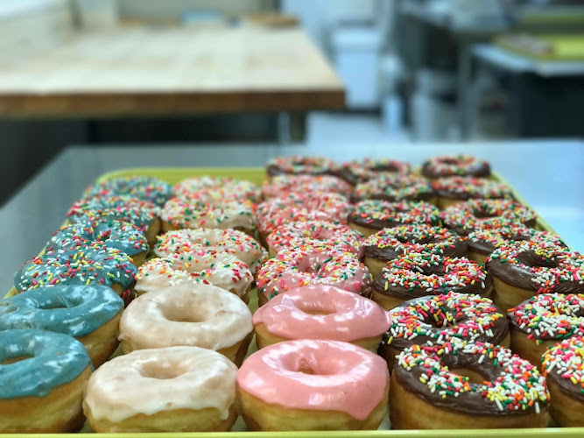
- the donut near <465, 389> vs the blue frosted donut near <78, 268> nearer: The donut
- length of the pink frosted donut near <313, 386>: 8.7 centimetres
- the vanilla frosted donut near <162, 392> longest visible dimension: 8.6 centimetres
